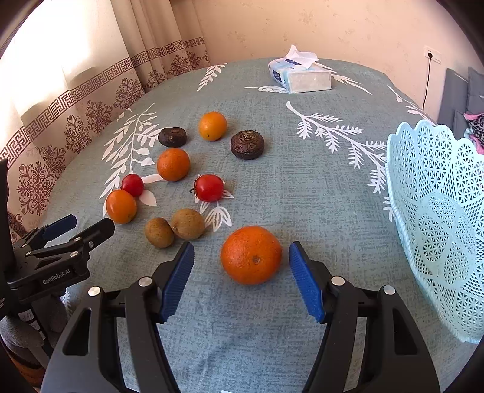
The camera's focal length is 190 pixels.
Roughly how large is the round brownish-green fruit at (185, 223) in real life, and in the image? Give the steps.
True size ≈ 2.9 cm
Edges: (172, 216), (203, 232)
Apparent size = sqrt((203 - 172)^2 + (232 - 216)^2) = 35 px
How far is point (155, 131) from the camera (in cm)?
30.7
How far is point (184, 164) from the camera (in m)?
0.195
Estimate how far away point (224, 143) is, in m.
0.234
